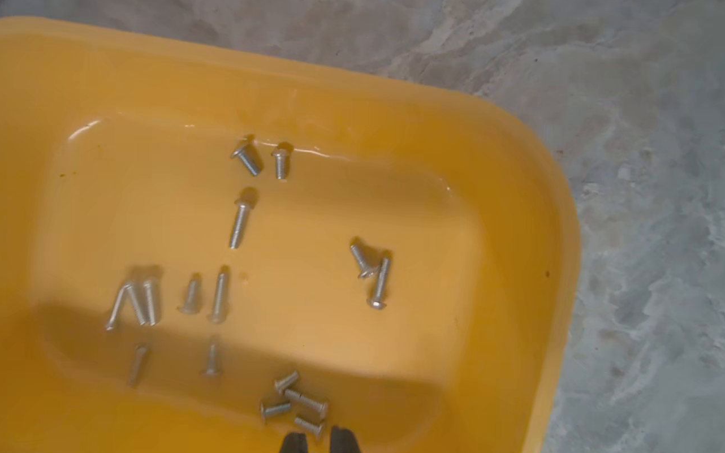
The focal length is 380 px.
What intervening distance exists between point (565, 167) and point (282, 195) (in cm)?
14.2

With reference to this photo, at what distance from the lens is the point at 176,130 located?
18.9 centimetres

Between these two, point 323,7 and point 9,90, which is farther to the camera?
point 323,7

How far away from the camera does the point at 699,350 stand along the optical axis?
0.673 ft

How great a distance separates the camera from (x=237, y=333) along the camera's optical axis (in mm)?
196

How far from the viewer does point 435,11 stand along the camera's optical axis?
0.656ft

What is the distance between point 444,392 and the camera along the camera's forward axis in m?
0.196

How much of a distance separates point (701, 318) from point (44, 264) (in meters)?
0.340

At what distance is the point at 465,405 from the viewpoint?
184 millimetres

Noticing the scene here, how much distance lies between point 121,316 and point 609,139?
0.265 m

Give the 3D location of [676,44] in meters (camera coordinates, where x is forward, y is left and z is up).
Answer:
(0.203, -0.147, 0.081)

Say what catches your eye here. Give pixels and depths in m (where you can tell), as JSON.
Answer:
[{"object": "dozen screws", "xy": [303, 400], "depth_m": 0.195}, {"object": "storage box", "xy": [201, 57]}]

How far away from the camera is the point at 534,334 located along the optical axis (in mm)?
143

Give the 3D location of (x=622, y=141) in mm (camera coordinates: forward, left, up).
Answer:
(203, -124, 38)

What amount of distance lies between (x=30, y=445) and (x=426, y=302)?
0.646ft

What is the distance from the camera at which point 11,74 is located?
0.481 ft
